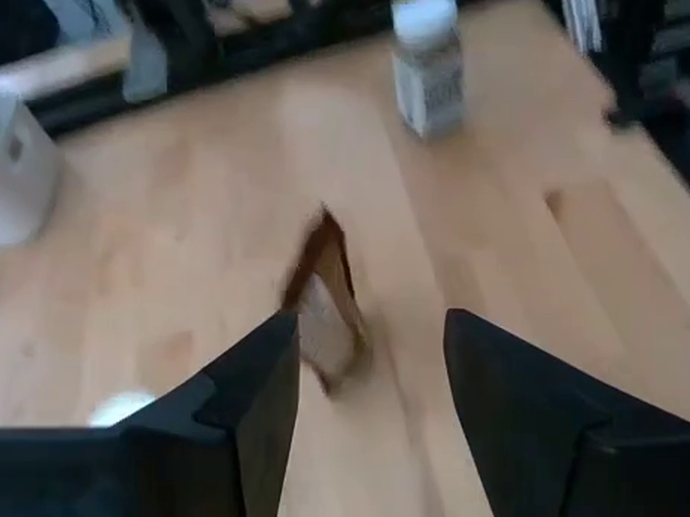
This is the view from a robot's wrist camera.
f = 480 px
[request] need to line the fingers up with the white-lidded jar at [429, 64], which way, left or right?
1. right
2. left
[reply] 1
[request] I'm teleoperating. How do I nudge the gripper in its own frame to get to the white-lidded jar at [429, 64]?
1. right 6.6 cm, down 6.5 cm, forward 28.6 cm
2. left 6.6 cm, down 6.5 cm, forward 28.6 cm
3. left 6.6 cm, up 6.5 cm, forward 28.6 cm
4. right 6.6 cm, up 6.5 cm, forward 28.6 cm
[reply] 4
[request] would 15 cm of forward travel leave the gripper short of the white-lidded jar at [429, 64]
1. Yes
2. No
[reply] 1
